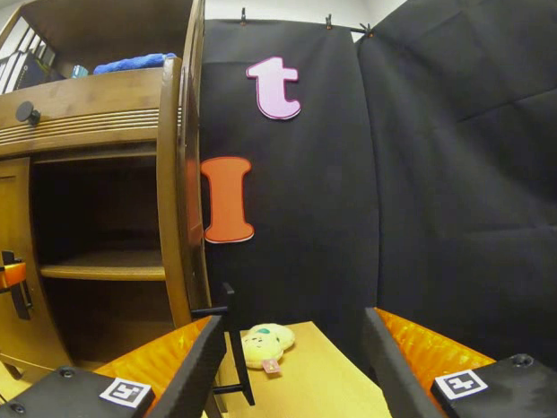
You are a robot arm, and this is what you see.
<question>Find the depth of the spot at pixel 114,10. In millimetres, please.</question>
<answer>I'd say 574 millimetres.</answer>
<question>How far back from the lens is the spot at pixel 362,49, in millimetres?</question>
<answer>1146 millimetres.</answer>
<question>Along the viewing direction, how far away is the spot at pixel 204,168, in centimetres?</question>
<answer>The camera is 99.0 centimetres from the spot at pixel 204,168.</answer>
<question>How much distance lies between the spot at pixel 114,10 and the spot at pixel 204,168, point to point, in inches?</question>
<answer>About 28.3 inches.</answer>
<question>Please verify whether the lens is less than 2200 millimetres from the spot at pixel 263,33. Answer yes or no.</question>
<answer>Yes.</answer>
